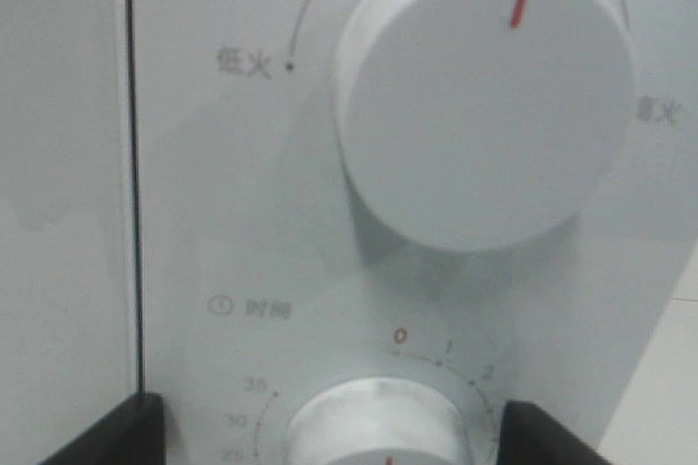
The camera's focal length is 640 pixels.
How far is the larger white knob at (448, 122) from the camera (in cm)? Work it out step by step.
Actual span ≈ 3.6 cm
Edges: (336, 122), (629, 122)
Span in pixels = 629 − 336 = 293 px
Distance = focal length × actual span / span in pixels = 640 × 3.6 / 293 = 7.9 cm
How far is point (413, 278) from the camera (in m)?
0.108
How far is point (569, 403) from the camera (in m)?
0.126
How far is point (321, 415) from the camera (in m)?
0.116
